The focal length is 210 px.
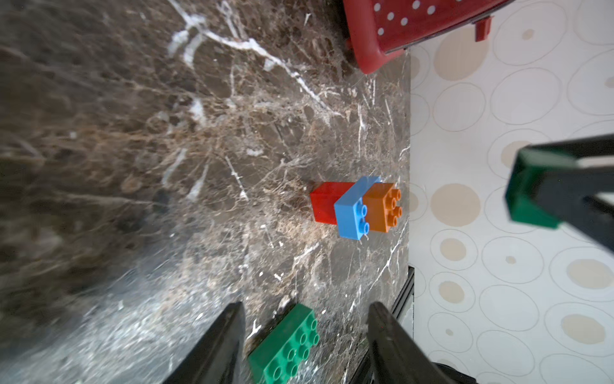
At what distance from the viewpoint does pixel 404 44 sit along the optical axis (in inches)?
9.34

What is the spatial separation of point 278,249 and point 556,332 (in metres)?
0.687

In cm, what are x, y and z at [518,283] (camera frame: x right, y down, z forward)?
(50.1, 19.9, 49.9)

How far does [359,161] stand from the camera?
1.031 feet

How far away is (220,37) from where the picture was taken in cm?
14.1

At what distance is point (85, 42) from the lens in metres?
0.094

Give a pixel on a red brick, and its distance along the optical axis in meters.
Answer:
(327, 203), 0.214 meters

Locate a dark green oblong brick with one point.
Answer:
[286, 345]

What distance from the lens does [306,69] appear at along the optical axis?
211 mm

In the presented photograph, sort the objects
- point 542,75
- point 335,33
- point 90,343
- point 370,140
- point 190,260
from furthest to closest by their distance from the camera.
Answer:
point 542,75 > point 370,140 > point 335,33 > point 190,260 > point 90,343

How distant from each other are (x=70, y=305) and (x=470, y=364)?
2.751 ft

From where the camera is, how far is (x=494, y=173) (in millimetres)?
498

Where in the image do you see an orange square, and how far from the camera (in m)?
(382, 207), 0.180 m

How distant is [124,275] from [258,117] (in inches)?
4.91

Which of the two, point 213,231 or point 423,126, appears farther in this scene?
point 423,126

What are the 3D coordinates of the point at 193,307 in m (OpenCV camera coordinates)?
(-0.069, 0.068, 0.135)

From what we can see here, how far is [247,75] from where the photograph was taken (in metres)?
0.159

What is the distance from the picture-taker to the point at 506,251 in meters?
0.505

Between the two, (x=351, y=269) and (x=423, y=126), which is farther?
(x=423, y=126)

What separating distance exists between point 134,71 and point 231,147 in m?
0.061
